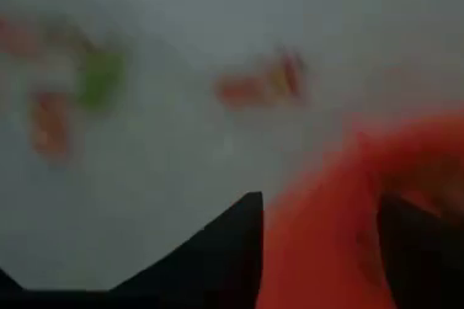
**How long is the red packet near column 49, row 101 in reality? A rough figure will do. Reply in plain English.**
It measures roughly 5cm.

